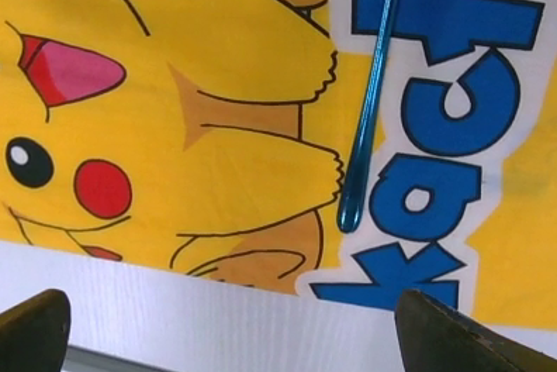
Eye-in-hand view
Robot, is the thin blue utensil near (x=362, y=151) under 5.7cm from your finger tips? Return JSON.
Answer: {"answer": false}
